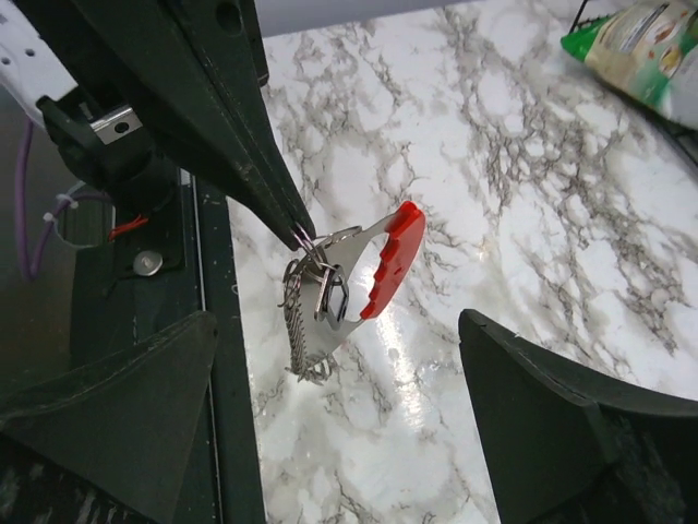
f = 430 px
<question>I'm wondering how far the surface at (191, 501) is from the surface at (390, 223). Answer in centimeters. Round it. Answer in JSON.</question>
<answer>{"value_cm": 29}</answer>
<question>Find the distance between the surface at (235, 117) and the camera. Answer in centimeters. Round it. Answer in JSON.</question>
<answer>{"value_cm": 14}</answer>
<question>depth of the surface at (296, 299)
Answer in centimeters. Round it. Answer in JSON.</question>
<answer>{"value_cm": 17}</answer>
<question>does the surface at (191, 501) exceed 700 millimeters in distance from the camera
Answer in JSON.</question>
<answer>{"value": false}</answer>
